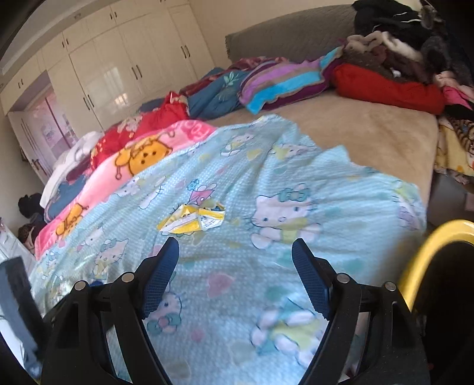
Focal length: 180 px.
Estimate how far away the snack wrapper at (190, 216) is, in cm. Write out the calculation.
Real size ≈ 4.4 cm
Endpoints: (190, 205), (191, 232)
Size in pixels = √((191 - 190)² + (232 - 205)²) = 27 px
Depth = focal length × real size / size in pixels = 180 × 4.4 / 27 = 29.3 cm
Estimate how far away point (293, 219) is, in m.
0.24
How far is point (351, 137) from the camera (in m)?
0.34
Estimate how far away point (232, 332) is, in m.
0.15
